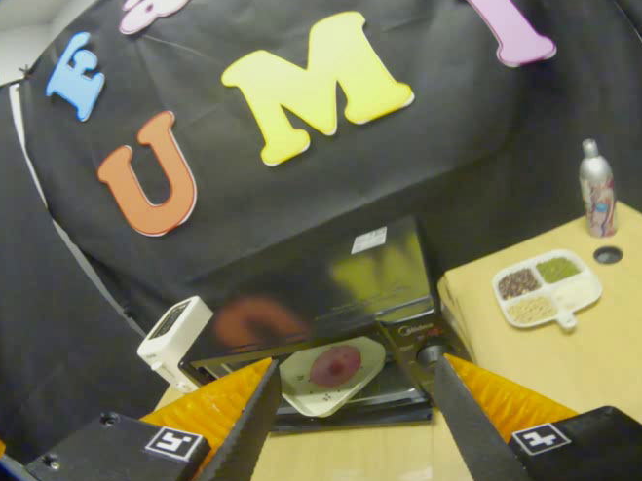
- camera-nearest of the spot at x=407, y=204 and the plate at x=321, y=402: plate at x=321, y=402
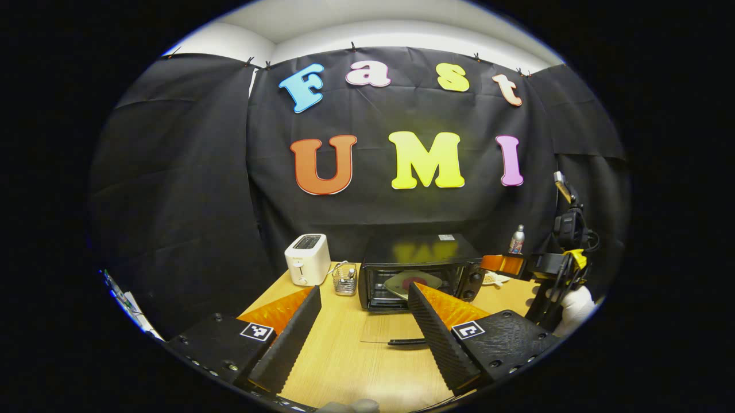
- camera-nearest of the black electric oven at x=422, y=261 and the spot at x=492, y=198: black electric oven at x=422, y=261
